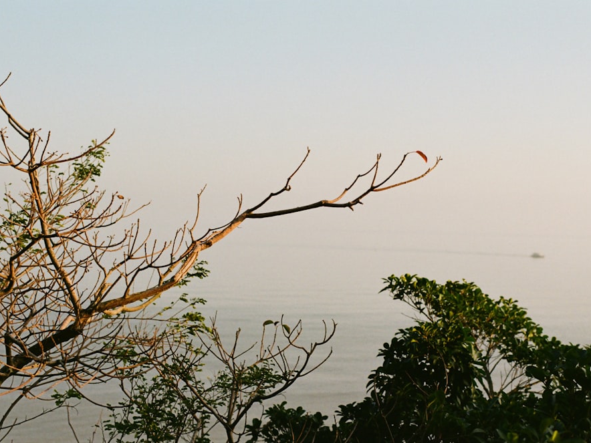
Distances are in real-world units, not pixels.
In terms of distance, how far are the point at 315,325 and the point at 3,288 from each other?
18.3 metres

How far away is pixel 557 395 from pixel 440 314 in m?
2.76

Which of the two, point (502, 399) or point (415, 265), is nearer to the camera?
point (502, 399)

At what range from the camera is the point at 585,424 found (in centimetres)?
277

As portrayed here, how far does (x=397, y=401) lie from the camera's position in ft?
12.3

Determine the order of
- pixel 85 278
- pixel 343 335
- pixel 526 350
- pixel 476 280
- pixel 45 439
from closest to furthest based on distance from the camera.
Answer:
pixel 526 350 → pixel 45 439 → pixel 343 335 → pixel 85 278 → pixel 476 280

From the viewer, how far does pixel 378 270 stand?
4168cm

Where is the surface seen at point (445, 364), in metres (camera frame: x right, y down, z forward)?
(0.89, 0.85, 3.87)

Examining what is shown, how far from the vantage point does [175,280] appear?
2154 millimetres

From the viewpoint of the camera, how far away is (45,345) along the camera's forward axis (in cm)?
293

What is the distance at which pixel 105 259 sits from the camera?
32.7m

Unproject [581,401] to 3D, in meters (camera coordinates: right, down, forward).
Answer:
(1.25, 0.78, 2.85)

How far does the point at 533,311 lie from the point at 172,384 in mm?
25225

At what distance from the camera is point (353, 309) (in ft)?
83.3

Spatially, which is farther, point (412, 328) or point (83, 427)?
point (83, 427)

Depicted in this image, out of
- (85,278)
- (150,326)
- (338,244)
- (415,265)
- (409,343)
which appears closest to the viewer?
(409,343)

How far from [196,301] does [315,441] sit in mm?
2963

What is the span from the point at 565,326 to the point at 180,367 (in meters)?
21.3

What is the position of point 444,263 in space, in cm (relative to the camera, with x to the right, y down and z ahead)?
(1092, 308, 4791)

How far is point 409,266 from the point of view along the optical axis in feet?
147

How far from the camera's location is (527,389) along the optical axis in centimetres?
501

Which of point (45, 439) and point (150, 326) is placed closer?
point (45, 439)

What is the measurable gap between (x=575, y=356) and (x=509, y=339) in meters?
2.68
